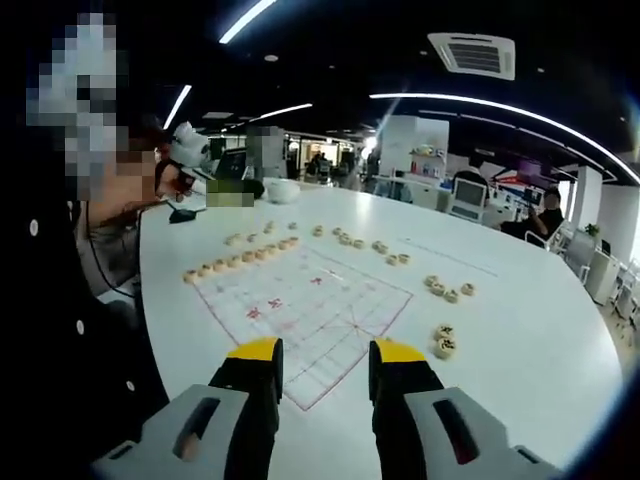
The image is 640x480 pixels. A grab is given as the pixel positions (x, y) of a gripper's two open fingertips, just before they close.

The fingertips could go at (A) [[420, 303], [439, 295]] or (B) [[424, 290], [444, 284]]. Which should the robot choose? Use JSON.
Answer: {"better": "B", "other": "misses"}

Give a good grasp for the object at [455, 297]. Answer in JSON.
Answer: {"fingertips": [[423, 278], [459, 303]]}

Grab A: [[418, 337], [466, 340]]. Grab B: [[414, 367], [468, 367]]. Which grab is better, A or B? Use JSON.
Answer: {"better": "A", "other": "misses"}

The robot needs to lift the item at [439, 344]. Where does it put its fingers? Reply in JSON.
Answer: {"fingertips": [[428, 340], [459, 345]]}

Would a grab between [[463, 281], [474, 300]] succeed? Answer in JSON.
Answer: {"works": true}

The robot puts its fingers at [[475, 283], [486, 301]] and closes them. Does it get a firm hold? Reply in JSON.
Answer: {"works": false, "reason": "misses"}

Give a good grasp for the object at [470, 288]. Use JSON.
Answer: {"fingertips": [[456, 285], [477, 295]]}

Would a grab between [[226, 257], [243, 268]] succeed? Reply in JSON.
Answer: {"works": true}

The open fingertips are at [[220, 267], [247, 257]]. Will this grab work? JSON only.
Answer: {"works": false, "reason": "too_narrow"}

